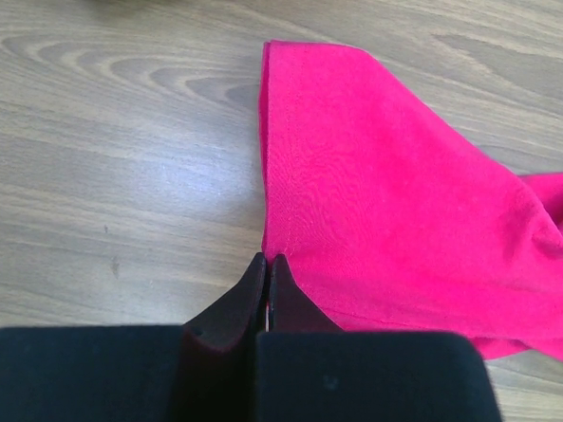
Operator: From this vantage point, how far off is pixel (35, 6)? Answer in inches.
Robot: Maybe 9.4 in.
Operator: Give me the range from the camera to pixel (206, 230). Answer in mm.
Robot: It's 254 mm away.
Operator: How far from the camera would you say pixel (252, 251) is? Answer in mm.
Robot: About 258 mm.
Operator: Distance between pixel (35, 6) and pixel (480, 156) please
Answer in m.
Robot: Just about 0.307 m.
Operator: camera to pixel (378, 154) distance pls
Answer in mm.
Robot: About 247 mm from the camera.
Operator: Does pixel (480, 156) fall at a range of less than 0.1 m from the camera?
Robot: no
